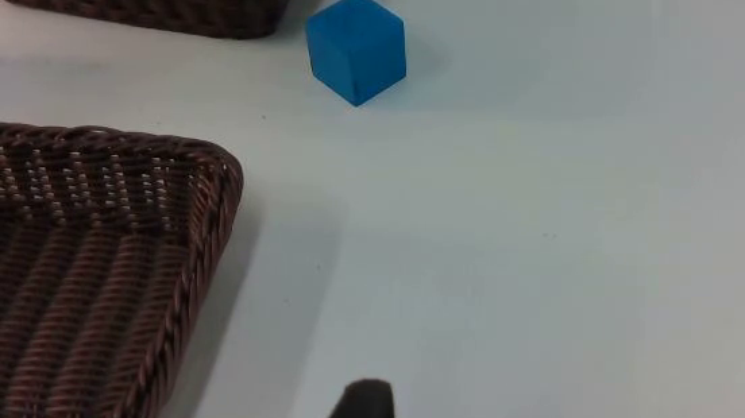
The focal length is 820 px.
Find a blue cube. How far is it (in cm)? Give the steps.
Location: (356, 45)
Edge pixels: (334, 3), (381, 91)
Apparent size = sqrt((381 - 334)**2 + (91 - 3)**2) = 100 px
Physical size ~ 6.7 cm
Depth = focal length * physical size / apparent size = 820 * 6.7 / 100 = 54.9 cm
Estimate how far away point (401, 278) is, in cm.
47.6
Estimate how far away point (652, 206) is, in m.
0.509
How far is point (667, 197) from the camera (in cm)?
51.4
